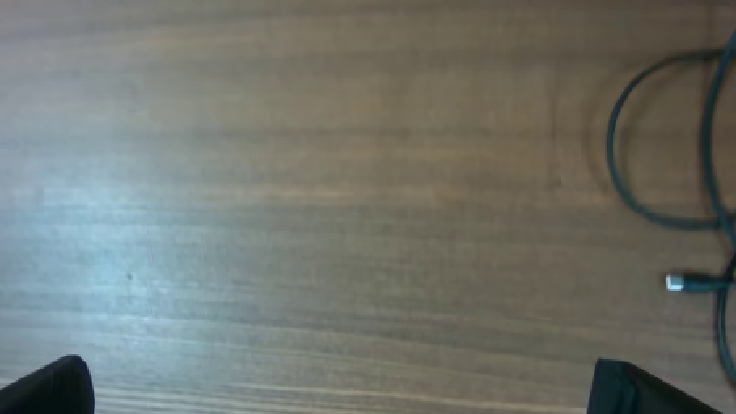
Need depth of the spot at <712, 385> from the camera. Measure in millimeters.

Approx. 295 mm.

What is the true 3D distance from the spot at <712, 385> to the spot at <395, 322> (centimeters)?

Approx. 17.7 cm.

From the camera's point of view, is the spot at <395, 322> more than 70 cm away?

No.

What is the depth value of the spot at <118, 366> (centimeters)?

Approx. 34.4 cm.

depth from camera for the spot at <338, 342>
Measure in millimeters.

Approx. 329 mm.

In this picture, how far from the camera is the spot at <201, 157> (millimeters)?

Approx. 380 mm.

